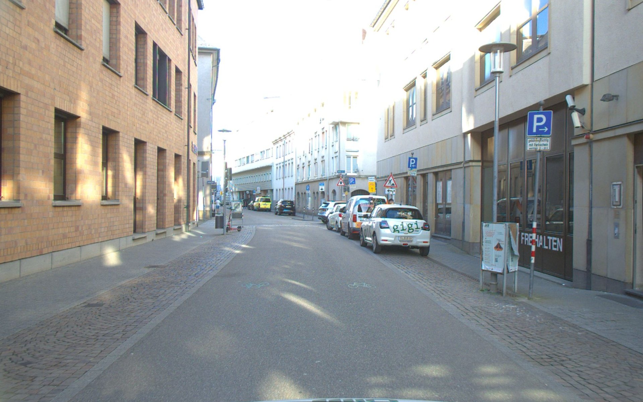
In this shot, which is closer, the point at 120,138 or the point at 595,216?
the point at 595,216

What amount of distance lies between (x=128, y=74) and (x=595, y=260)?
47.1 ft

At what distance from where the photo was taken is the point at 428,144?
79.0 feet

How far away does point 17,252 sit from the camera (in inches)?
417

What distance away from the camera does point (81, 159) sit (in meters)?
13.7

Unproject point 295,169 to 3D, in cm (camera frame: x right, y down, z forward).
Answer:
(-396, -344, 6761)

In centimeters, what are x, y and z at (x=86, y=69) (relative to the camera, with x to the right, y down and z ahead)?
(-621, -316, 1399)

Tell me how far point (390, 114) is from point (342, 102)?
14870mm

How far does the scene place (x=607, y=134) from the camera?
10.5m

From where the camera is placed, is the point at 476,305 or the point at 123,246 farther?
the point at 123,246

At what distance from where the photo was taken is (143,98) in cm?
1917

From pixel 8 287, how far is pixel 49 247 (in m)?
2.36

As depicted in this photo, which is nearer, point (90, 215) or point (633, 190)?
point (633, 190)

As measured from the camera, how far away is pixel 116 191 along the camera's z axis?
54.8 feet

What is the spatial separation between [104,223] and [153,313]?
28.2ft

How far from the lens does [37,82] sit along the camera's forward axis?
37.2 feet

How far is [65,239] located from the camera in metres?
12.8

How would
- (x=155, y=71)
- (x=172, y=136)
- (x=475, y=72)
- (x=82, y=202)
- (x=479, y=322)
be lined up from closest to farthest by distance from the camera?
1. (x=479, y=322)
2. (x=82, y=202)
3. (x=475, y=72)
4. (x=155, y=71)
5. (x=172, y=136)

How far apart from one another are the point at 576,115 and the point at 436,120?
11.7 metres

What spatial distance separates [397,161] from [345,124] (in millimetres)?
17242

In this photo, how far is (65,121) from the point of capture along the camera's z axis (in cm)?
1358

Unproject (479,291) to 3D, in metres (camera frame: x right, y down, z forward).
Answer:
(2.81, 1.64, 9.96)

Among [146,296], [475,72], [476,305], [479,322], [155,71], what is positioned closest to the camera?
[479,322]
